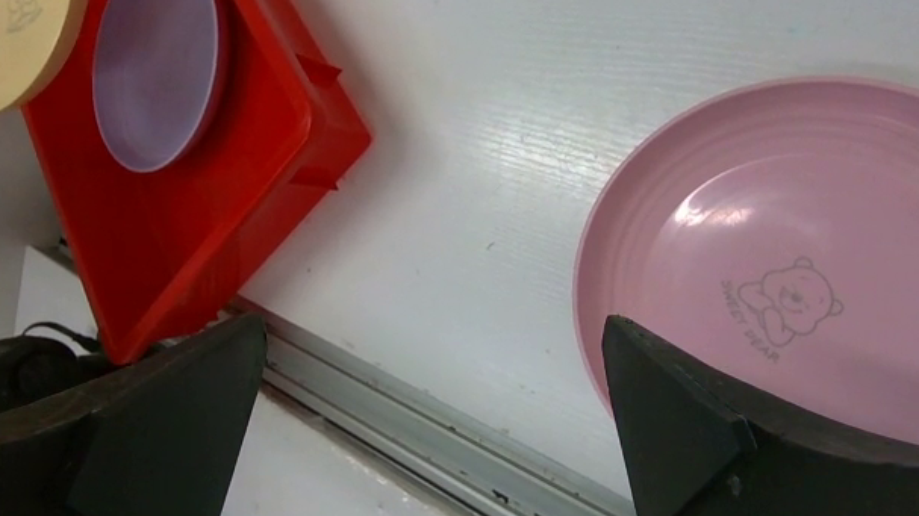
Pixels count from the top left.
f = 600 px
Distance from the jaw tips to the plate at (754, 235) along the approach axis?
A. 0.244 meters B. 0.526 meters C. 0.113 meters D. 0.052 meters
C
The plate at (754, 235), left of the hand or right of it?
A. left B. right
B
